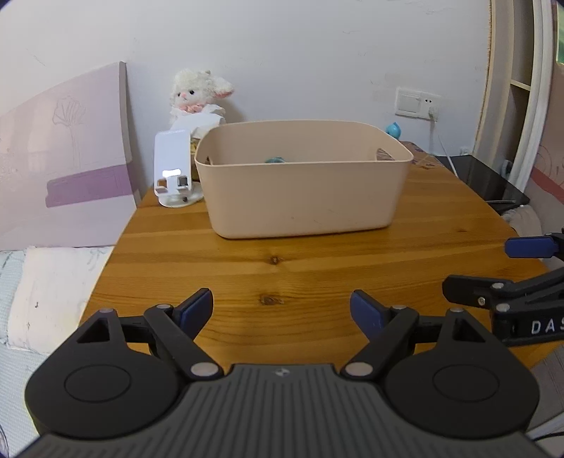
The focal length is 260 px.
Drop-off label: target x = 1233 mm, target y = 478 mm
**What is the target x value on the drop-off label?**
1233 mm

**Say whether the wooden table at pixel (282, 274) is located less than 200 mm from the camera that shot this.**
No

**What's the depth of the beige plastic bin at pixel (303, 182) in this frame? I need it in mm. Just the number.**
302

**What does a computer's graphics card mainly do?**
It processes and renders the images that are shown on the screen.

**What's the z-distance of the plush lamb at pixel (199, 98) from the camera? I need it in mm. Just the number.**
542

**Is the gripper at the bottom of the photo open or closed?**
It is open

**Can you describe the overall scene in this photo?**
A wooden table stands against a pale wall, with a large beige bin near its back edge. A plush toy and a white stand-like object are to the left of the bin, and a wall socket with a white cable is to the right. Black gripper parts fill the bottom of the view, and another black mechanical part reaches in from the right.

